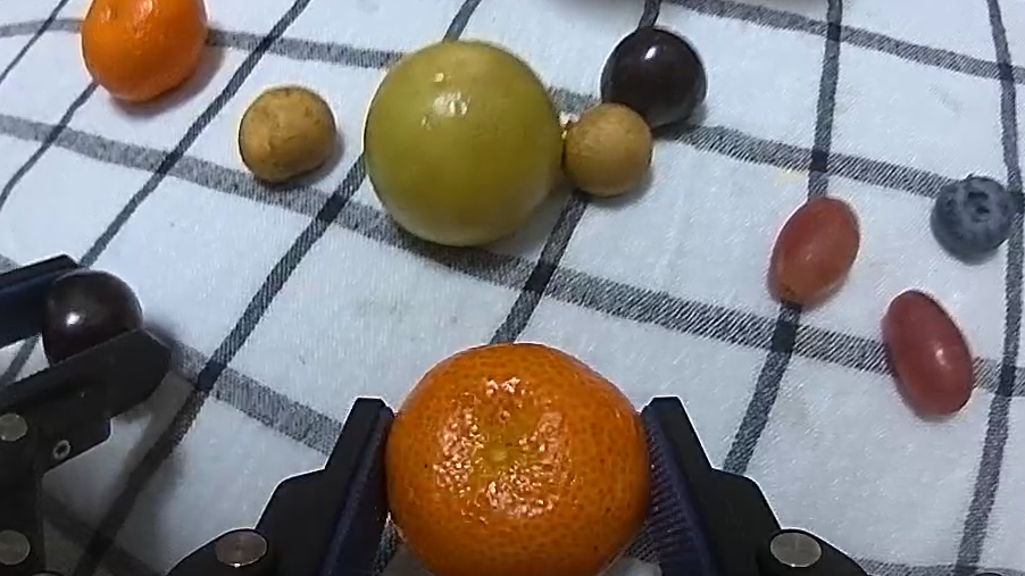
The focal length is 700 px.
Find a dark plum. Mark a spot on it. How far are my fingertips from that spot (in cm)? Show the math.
Where the fingertips would meet: at (522, 421), depth ≈ 12.9 cm
Dark plum: at (656, 76), depth ≈ 17.1 cm
Forward = object depth − fingertip depth = 17.1 − 12.9 = 4.2 cm
Right of the fingertips ≈ 3.4 cm
Down from the fingertips ≈ -7.5 cm
Straight-line distance = √(forward² + right² + down²) = √(4.2² + 3.4² + (-7.5)²) = 9.2 cm
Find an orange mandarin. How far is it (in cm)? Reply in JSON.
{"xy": [516, 486], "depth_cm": 9.3}
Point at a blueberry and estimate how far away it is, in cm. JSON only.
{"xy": [974, 218], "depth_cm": 14.8}
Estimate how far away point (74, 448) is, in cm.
11.5
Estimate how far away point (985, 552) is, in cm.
11.7
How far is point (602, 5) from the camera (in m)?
0.212
